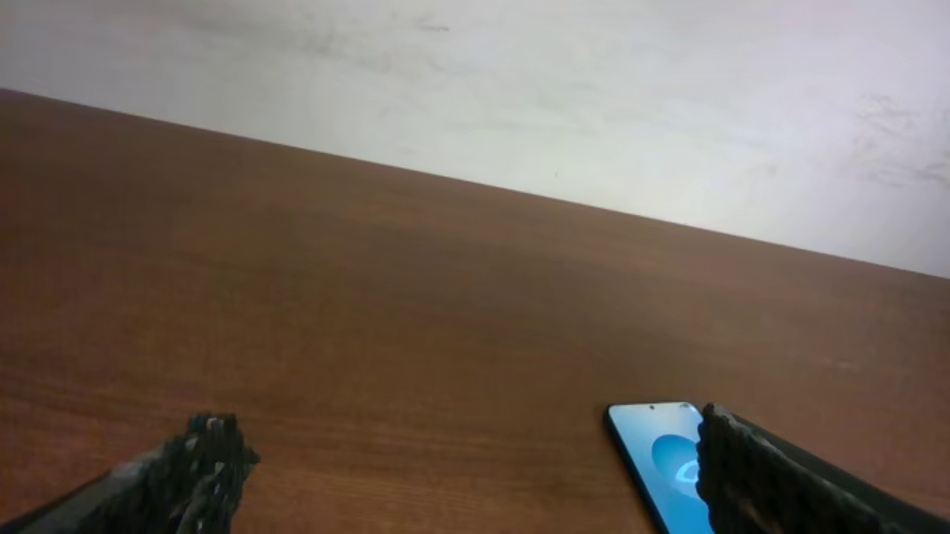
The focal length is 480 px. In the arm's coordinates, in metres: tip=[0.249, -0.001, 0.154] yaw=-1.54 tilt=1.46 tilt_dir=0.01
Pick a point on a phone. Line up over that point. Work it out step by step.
Phone: at (661, 447)
Going straight down, the gripper lands: below the picture
Error right in the picture ≈ 0.158 m
Error up in the picture ≈ 0.138 m
Picture right, in the arm's axes = (cos(yaw), sin(yaw)) = (cos(-1.54), sin(-1.54)) = (0.031, -1.000)
Picture up, in the arm's axes = (-sin(yaw), cos(yaw)) = (1.000, 0.031)
Move = error right * picture right + error up * picture up = 0.158 * (0.031, -1.000) + 0.138 * (1.000, 0.031) = (0.143, -0.154) m
Goal = tip + move = (0.249, -0.001) + (0.143, -0.154) = (0.392, -0.155) m
Length of the move = sqrt(0.143^2 + (-0.154)^2) = 0.210 m
Lined up before the move (within 0.02 m)? 0.210 >= 0.02, so no
